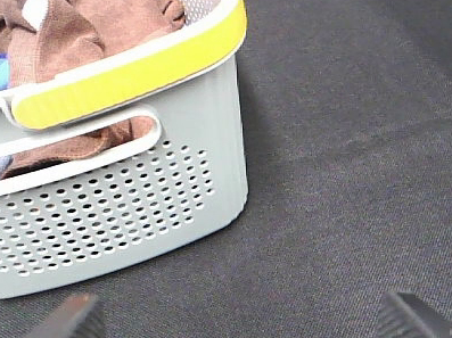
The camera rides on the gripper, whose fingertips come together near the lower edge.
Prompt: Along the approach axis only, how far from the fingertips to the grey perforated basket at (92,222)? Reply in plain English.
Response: The axial distance from the jaws to the grey perforated basket at (92,222) is 24.7cm.

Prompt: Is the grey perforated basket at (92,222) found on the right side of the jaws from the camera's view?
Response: No.

